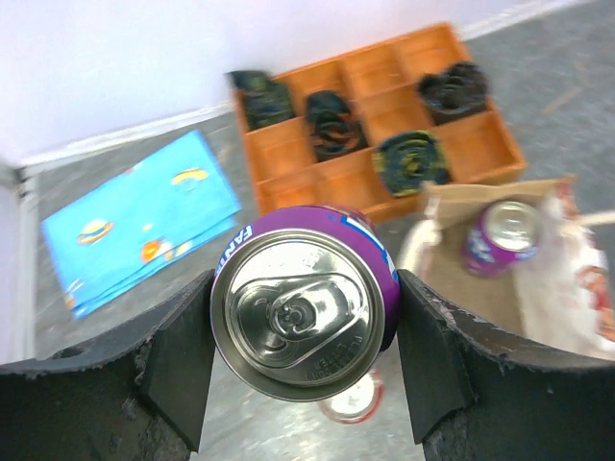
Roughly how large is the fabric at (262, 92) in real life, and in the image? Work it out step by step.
Physical size ≈ 8.1 cm
Edges: (255, 70), (273, 123)
Size in pixels = √((273 - 255)² + (123 - 70)²) = 56 px
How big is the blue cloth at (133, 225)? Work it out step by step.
Physical size ≈ 28.9 cm
Edges: (57, 272), (221, 173)
Size in pixels = √((221 - 57)² + (272 - 173)²) = 192 px
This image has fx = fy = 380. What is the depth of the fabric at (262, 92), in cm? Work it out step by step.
Depth = focal length × physical size / size in pixels = 380 × 8.1 / 56 = 55.0 cm
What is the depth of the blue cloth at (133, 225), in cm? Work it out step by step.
Depth = focal length × physical size / size in pixels = 380 × 28.9 / 192 = 57.2 cm
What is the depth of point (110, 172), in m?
0.620
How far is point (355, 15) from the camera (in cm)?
52.4
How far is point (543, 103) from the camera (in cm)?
54.3
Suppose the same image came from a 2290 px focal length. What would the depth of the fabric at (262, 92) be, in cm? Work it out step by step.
Depth = focal length × physical size / size in pixels = 2290 × 8.1 / 56 = 331.2 cm
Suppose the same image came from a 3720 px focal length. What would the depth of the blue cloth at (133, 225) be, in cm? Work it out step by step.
Depth = focal length × physical size / size in pixels = 3720 × 28.9 / 192 = 559.9 cm
